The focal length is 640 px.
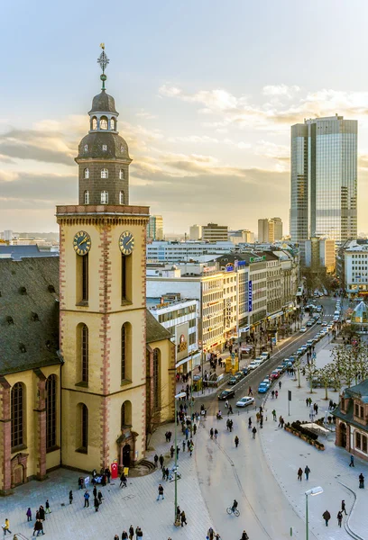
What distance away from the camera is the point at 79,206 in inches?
2344

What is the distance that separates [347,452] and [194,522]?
927 inches

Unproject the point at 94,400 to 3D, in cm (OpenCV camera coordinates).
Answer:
(-826, 1199, 5922)

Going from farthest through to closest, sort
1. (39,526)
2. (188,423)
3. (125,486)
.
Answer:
(188,423) → (125,486) → (39,526)

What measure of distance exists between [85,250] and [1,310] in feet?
31.2

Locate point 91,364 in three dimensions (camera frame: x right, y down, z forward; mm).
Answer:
(-8528, 8777, 59375)

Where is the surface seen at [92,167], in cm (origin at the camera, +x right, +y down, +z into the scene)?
(-842, -941, 5919)

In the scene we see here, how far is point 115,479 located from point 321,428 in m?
26.4

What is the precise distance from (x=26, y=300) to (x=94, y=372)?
33.4 feet

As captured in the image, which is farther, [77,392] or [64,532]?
[77,392]

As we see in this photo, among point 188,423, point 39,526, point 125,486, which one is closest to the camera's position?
point 39,526

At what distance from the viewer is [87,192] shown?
5950cm

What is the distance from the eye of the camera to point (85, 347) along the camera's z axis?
60469 mm

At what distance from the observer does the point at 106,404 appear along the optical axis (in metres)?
58.7

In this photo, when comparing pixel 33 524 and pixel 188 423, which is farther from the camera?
pixel 188 423

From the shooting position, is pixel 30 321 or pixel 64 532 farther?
pixel 30 321

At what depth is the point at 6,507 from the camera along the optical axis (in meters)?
52.2

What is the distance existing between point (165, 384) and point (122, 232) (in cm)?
2280

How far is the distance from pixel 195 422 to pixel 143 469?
16.9 metres

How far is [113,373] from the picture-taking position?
195ft

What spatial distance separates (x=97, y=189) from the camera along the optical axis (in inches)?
2328

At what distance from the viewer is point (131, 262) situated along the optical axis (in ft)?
201

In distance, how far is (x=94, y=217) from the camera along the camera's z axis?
193 feet
